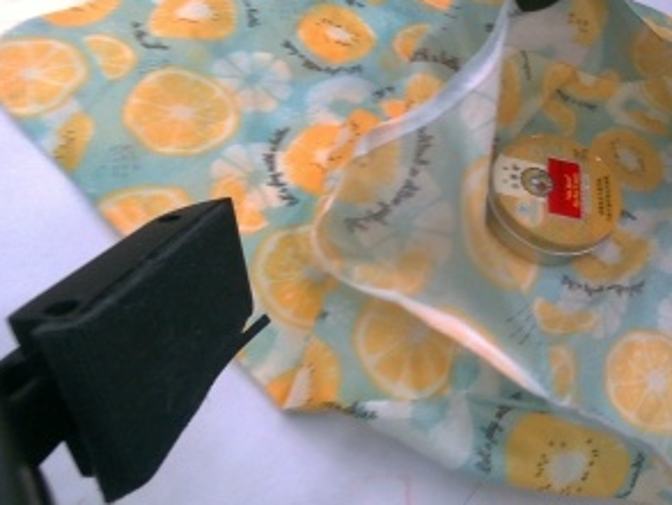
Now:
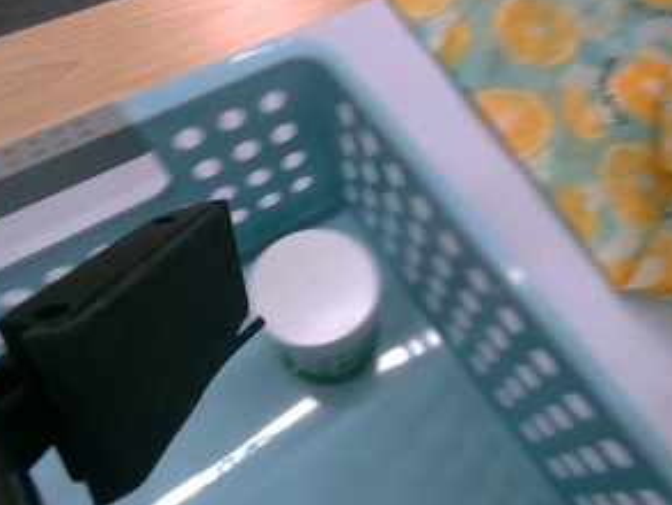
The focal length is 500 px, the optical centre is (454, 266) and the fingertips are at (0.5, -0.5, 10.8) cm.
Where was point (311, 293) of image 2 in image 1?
out of view
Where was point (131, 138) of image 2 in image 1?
out of view
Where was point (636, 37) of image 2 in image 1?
[308, 103]
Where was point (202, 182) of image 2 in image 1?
out of view
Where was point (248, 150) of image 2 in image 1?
out of view
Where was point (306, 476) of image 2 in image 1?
out of view
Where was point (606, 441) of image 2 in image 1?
out of view
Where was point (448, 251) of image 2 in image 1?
out of view
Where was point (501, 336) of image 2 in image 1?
out of view
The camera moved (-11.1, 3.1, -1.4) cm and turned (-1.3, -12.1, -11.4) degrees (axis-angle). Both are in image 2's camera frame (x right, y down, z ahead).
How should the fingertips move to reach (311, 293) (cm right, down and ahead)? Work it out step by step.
Match in image 1: out of view, so can't triangulate
Depth: about 15.6 cm
Right of the camera = (x - centre x) * depth / focal length = (311 - 454) * 15.6 / 500 = -4.5 cm
Down from the camera = (y - centre y) * depth / focal length = (293 - 266) * 15.6 / 500 = 0.8 cm
Offset = (right, down, depth) - fingertips = (-4.5, 0.8, 15.6) - (0.5, -0.5, 10.8) = (-5.0, 1.3, 4.8) cm
Between the fingers? no
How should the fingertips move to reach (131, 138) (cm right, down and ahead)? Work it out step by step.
Match in image 1: out of view, so can't triangulate
Depth: about 15.0 cm
Right of the camera = (x - centre x) * depth / focal length = (131 - 454) * 15.0 / 500 = -9.7 cm
Down from the camera = (y - centre y) * depth / focal length = (138 - 266) * 15.0 / 500 = -3.8 cm
Offset = (right, down, depth) - fingertips = (-9.7, -3.8, 15.0) - (0.5, -0.5, 10.8) = (-10.2, -3.3, 4.2) cm
Between the fingers? no
